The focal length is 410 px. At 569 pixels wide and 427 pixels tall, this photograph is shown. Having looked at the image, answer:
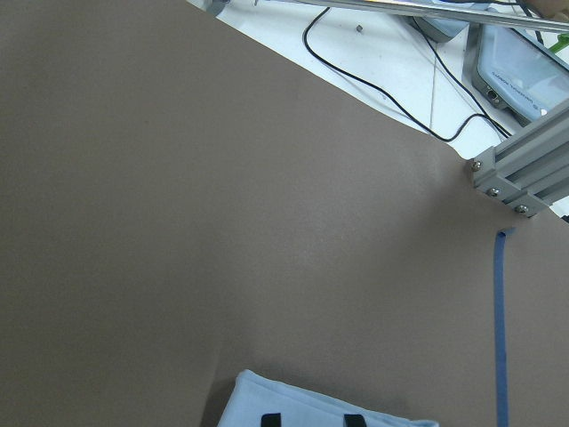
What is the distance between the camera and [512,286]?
1.057ft

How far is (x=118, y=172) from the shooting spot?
0.23 metres

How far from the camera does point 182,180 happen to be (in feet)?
0.79

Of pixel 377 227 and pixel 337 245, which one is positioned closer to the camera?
pixel 337 245

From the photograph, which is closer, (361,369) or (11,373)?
(11,373)

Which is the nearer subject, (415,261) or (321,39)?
(415,261)

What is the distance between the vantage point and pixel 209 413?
0.19 meters

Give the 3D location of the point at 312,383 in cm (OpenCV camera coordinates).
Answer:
(1.5, 9.0, 22.1)

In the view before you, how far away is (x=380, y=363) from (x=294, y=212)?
104 millimetres

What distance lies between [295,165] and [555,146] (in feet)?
0.61

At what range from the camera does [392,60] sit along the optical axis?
0.58 metres

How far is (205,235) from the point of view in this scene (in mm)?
231

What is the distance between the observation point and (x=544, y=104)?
2.190ft

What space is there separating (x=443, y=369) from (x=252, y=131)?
0.646ft

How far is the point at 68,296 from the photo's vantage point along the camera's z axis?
18.9 cm

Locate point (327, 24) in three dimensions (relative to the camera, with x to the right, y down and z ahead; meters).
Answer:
(0.057, -0.256, 0.552)

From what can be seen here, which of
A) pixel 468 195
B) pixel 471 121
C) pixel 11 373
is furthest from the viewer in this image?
pixel 471 121

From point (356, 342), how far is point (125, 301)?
5.15 inches

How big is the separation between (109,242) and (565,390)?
32.7 cm

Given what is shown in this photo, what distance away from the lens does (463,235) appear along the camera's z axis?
1.058ft

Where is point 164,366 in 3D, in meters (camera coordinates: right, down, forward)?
(-0.056, 0.071, 0.194)

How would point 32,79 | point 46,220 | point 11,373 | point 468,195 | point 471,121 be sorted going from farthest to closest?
point 471,121
point 468,195
point 32,79
point 46,220
point 11,373

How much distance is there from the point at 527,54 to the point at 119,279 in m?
0.79
